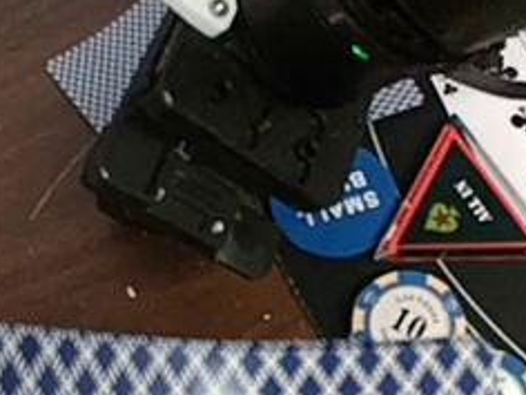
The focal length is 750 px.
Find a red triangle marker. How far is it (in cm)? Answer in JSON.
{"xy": [462, 210], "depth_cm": 28.0}
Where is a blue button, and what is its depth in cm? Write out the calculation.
Position in the image: (337, 233)
Opposite edges: (290, 243), (395, 183)
Size in the image = √((395 − 290)² + (243 − 183)²) = 121 px
Actual size ≈ 4.7 cm
Distance from the camera = focal length × actual size / size in the image = 750 × 4.7 / 121 = 29.1 cm
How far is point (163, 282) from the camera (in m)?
0.281
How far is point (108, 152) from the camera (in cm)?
20.7
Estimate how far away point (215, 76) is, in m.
0.206
